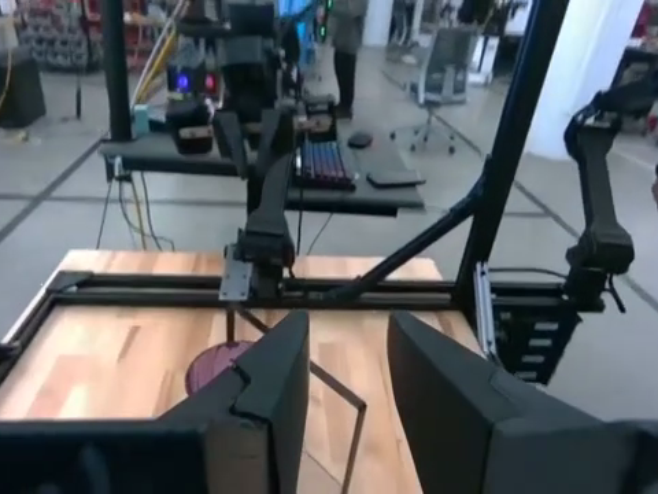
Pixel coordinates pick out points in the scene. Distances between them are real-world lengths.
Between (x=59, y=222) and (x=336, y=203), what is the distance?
7.413ft

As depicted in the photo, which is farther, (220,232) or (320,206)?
(220,232)

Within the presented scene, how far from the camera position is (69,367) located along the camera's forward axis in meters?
0.627

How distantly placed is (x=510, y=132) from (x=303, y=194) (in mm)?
530

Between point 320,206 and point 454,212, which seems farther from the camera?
point 320,206

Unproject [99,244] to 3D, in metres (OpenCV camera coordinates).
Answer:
(-1.298, -0.012, 2.443)

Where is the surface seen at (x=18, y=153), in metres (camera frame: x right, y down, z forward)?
(-2.480, -0.750, 3.413)

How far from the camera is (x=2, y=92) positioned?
3.641m

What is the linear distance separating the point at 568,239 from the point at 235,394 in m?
3.212

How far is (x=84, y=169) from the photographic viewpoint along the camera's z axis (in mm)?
3249

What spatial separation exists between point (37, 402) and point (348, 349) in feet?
1.470

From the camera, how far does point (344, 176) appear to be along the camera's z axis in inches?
44.22

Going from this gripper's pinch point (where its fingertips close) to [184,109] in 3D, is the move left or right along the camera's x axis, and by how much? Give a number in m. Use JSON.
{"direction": "left", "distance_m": 0.161}

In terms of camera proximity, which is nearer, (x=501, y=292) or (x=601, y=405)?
(x=501, y=292)

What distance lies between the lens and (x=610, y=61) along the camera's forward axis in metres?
3.815

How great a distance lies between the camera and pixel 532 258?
2635 millimetres

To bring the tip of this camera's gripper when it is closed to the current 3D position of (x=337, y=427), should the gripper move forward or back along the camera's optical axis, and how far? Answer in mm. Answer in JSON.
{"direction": "forward", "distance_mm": 478}

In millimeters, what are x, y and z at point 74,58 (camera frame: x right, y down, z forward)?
(-2636, -1953, 4465)

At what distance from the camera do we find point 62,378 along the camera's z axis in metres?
0.608

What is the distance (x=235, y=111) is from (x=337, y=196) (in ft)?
2.011

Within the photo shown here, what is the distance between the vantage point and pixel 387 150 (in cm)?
139.1

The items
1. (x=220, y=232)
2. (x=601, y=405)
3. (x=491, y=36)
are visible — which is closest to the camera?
(x=601, y=405)

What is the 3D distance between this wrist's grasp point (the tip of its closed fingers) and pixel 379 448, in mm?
519

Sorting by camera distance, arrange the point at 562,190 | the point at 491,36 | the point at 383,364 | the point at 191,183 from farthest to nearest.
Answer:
the point at 491,36 > the point at 562,190 > the point at 191,183 > the point at 383,364

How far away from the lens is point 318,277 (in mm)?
849

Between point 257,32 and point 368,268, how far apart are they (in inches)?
21.31

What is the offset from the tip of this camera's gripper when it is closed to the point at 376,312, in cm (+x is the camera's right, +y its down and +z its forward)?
(7.9, 9.8, 70.0)
